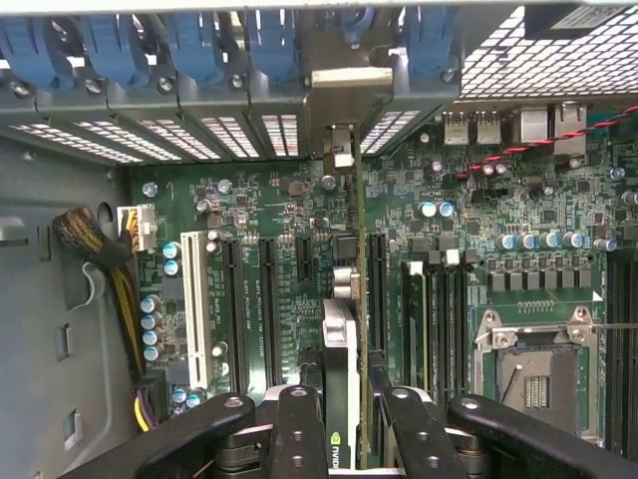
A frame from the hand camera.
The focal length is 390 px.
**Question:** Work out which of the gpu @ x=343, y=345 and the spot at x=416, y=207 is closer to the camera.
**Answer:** Should be the gpu @ x=343, y=345.

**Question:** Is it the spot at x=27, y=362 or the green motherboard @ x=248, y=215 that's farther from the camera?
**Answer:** The green motherboard @ x=248, y=215 is the more distant one.

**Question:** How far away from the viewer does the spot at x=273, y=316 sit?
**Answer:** Looks like 22.4 centimetres.

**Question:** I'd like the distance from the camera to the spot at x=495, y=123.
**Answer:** The spot at x=495, y=123 sits about 20.8 centimetres away.

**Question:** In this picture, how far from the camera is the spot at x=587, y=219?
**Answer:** 23.0 centimetres from the camera.

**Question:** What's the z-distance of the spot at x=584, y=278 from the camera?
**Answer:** I'd estimate 22.5 centimetres.

